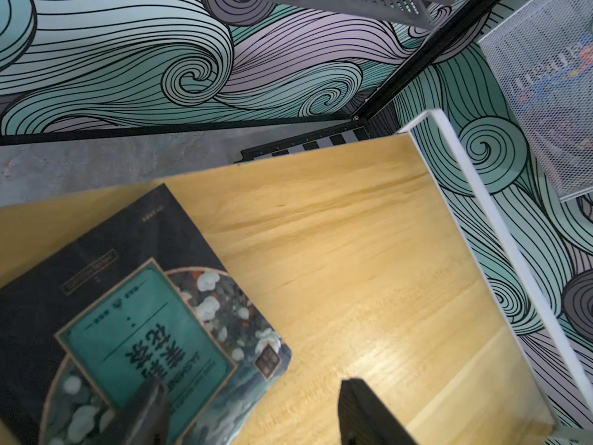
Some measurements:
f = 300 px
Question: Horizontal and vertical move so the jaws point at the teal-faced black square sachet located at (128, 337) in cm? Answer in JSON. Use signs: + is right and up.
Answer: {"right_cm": -4.3, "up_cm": 1.1}

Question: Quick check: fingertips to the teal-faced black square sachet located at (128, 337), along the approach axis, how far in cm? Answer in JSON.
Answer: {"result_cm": 1.2}

